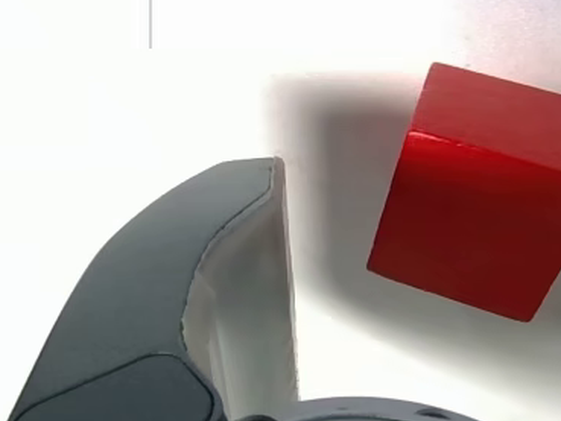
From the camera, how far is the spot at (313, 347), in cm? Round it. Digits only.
22
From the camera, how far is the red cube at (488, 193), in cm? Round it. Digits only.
12
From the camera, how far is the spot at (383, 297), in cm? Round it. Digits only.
20
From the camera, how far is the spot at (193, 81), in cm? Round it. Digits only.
18
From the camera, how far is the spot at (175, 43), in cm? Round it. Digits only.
17
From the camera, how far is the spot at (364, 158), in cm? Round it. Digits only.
17
